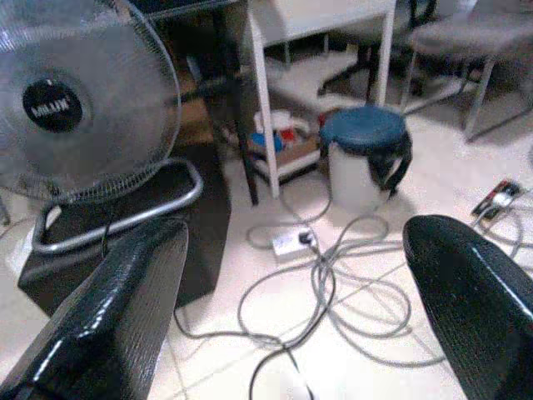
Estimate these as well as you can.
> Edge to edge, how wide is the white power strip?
About 0.085 m
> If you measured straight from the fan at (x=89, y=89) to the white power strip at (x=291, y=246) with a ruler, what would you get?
About 0.668 m
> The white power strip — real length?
About 0.134 m
